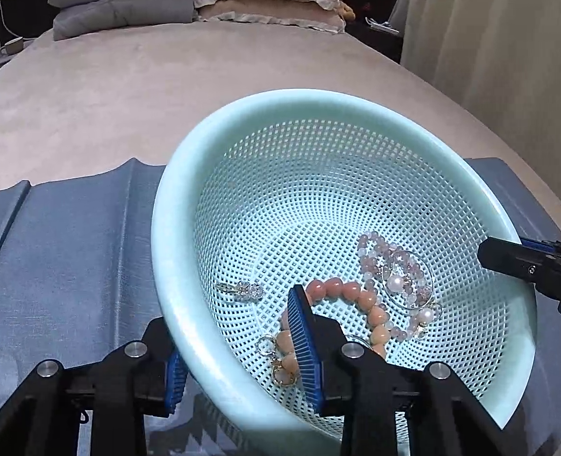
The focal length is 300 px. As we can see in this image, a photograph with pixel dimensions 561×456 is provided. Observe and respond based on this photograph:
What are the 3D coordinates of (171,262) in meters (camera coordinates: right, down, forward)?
(-0.039, 0.013, 0.104)

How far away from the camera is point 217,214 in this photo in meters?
0.18

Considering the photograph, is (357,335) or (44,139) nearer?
(357,335)

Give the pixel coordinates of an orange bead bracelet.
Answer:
(360, 296)

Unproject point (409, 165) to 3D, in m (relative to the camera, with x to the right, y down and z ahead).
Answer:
(0.098, -0.046, 0.209)

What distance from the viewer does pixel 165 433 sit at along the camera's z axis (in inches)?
6.22

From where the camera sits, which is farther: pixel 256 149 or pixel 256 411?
pixel 256 149

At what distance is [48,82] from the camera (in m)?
0.48

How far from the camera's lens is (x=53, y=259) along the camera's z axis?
0.22 metres

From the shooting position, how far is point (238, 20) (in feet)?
3.44

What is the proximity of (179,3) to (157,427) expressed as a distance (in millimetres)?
1303

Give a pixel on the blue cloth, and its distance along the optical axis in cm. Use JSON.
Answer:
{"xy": [24, 291], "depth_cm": 19.4}

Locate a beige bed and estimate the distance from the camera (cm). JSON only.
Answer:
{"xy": [146, 96], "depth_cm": 44.9}

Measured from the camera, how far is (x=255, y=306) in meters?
0.18

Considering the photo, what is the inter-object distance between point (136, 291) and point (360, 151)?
20.8 centimetres

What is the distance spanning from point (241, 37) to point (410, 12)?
114.3cm

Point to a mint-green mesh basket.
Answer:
(195, 174)

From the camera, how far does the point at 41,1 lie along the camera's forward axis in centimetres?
80.5

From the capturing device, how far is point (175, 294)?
0.318 ft

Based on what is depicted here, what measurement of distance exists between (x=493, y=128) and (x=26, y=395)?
156.4 cm

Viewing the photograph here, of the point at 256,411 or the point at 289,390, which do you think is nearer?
the point at 256,411

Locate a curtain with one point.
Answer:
[536,23]
